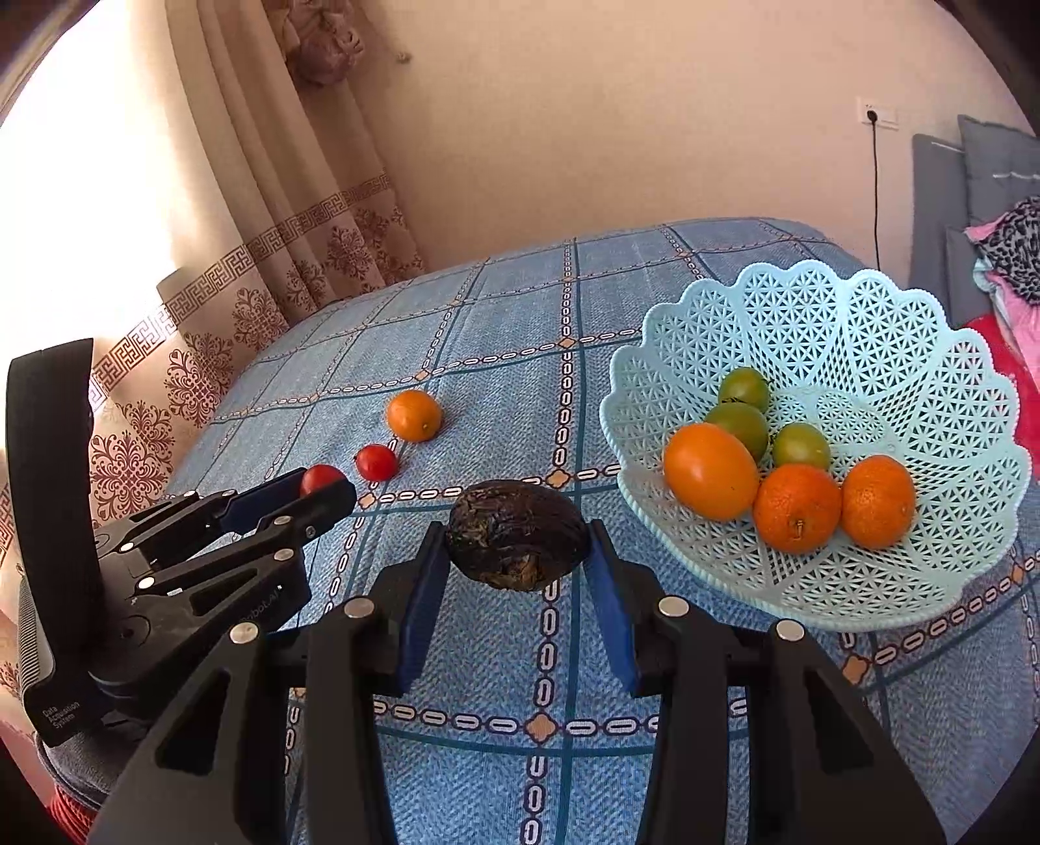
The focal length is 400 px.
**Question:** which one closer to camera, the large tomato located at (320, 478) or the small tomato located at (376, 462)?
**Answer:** large tomato

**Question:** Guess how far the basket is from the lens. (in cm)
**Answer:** 17.8

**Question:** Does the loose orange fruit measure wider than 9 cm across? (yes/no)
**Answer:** No.

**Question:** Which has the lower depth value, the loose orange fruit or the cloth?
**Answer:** loose orange fruit

